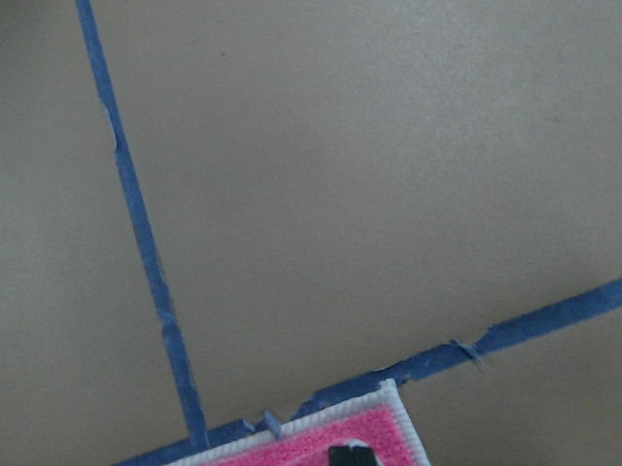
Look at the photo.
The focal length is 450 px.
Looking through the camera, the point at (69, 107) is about 0.28 m away.
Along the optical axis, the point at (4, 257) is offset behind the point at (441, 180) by 0.06 m.
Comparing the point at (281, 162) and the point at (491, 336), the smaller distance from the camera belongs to the point at (491, 336).
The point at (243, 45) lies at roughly 0.25 m from the camera.
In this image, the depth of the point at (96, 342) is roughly 0.24 m.
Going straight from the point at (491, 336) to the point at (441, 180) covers 0.07 m.
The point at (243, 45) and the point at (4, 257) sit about 0.19 m from each other.
